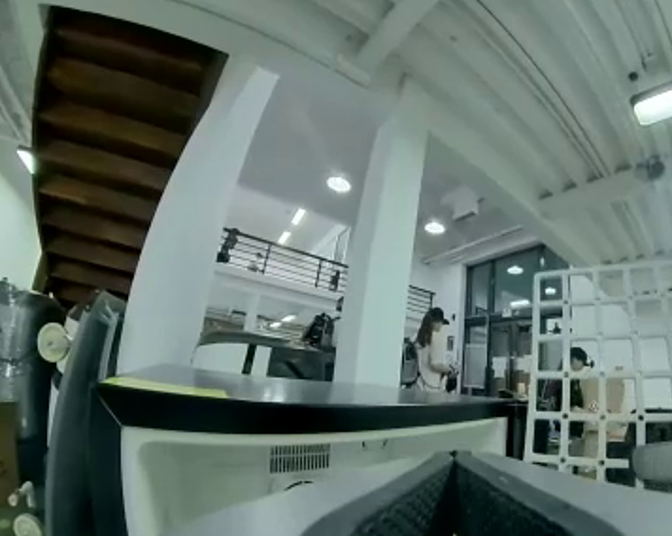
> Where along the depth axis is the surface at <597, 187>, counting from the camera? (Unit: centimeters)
The camera is 164.8 centimeters from the surface at <597, 187>.
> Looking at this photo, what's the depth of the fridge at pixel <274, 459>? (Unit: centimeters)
36.1 centimeters from the camera.
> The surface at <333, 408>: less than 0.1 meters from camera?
no
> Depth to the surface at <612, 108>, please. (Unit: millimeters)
The surface at <612, 108> sits about 1134 millimeters away.
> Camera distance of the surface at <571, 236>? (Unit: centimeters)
That's 227.7 centimeters.
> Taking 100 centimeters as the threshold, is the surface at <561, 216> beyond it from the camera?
yes
